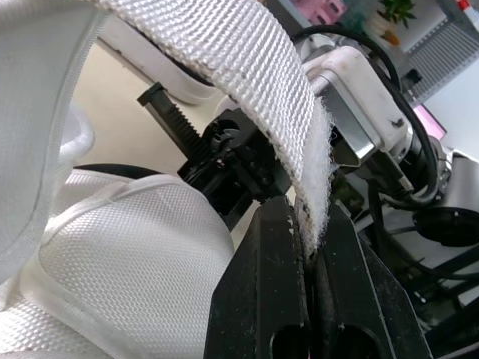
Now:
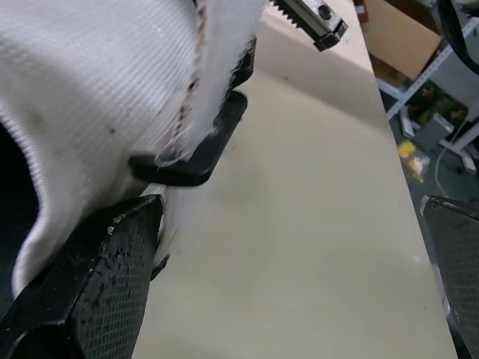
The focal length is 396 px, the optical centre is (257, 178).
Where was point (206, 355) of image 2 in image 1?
out of view
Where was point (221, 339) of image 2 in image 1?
out of view
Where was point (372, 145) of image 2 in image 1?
hidden
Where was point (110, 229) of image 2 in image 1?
on the gripper
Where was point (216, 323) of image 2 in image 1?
out of view
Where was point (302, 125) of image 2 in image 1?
hidden
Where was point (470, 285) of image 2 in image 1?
on the gripper
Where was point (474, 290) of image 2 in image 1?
on the gripper
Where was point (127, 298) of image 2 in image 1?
on the gripper
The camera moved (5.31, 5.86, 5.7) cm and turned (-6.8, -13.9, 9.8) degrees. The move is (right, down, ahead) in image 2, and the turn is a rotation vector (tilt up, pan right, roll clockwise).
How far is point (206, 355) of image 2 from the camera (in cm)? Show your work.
Same point in image 1: out of view, so can't triangulate
Depth by eye: about 12.7 cm
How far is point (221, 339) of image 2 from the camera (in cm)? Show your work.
Same point in image 1: out of view, so can't triangulate
Depth by eye: about 13.3 cm
